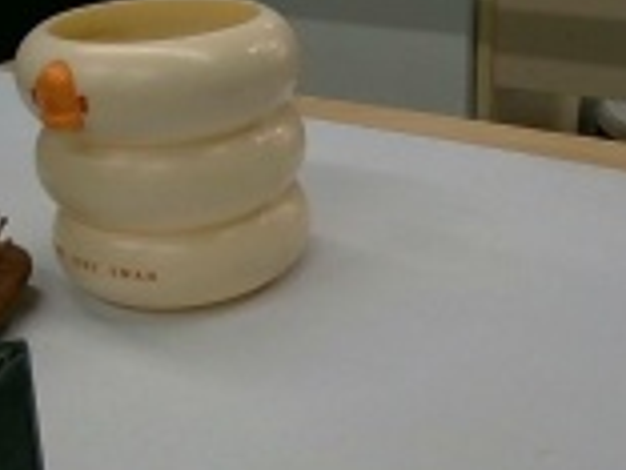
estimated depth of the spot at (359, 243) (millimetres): 384
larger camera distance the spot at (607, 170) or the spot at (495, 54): spot at (495, 54)
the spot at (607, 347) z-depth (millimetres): 298
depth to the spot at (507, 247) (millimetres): 370
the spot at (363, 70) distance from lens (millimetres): 1652
